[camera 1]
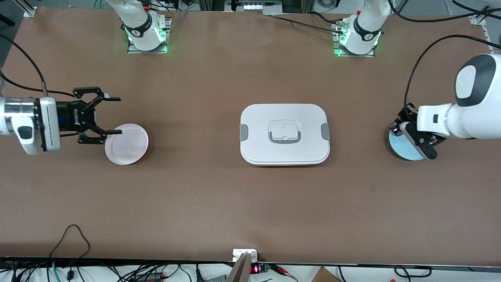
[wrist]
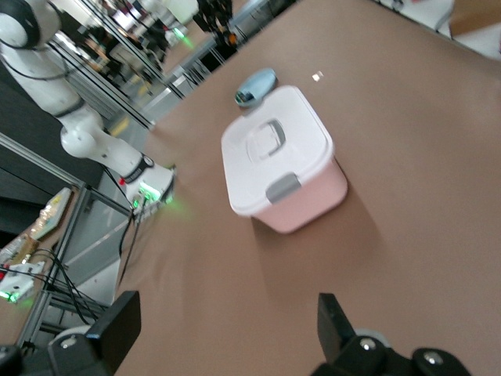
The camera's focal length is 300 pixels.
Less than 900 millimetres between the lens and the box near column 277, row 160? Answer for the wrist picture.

Yep.

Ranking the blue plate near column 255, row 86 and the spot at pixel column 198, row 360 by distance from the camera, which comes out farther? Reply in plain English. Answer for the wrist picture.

Farther: the blue plate near column 255, row 86

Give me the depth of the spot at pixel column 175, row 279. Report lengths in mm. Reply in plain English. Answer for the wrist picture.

831 millimetres from the camera.

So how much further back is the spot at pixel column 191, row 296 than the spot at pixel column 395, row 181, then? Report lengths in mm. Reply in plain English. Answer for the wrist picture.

It's 169 millimetres farther away.

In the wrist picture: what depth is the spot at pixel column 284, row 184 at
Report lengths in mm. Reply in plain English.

Looks like 535 millimetres.

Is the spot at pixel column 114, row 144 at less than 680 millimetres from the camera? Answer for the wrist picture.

Nope.

